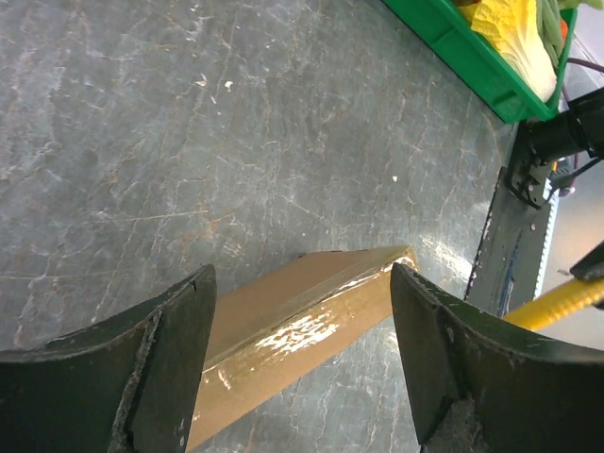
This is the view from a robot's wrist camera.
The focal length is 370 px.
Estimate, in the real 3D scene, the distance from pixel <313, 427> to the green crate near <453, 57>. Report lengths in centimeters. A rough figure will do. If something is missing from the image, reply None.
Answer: About 46 cm
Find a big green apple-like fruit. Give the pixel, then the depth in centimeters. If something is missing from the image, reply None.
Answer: None
